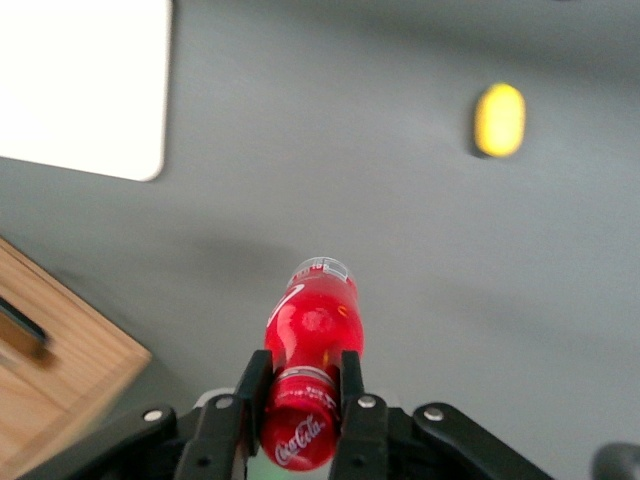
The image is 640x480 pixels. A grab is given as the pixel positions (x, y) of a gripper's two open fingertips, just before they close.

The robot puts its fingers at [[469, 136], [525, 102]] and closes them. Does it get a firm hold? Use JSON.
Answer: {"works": true}

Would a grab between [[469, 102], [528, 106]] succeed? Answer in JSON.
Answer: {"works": true}

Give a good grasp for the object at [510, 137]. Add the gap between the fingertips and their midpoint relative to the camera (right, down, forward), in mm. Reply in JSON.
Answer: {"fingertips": [[469, 120], [524, 122]], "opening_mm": 68, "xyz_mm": [220, -152, 488]}

